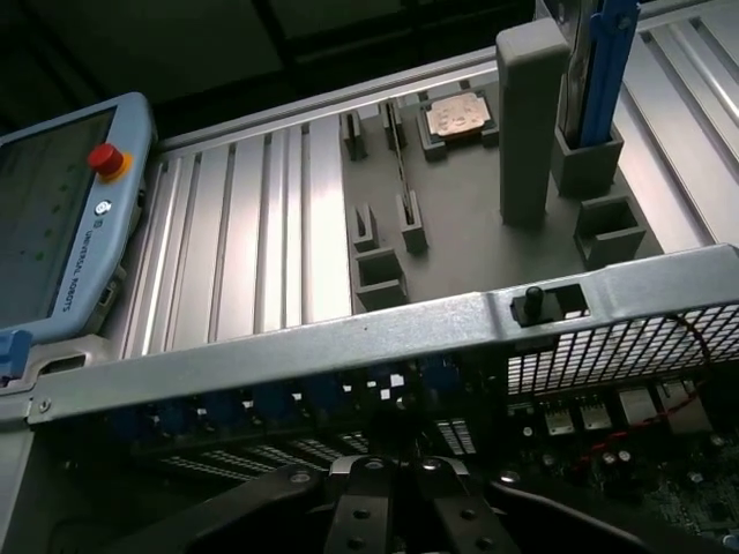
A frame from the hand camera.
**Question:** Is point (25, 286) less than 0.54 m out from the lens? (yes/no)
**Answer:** Yes

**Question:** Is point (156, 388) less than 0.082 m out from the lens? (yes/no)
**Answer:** No

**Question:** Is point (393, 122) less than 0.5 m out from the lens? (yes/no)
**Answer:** Yes

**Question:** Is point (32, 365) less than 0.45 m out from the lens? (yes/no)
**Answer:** Yes

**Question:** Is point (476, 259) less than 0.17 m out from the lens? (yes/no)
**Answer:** No

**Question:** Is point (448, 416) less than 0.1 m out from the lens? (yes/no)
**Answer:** No

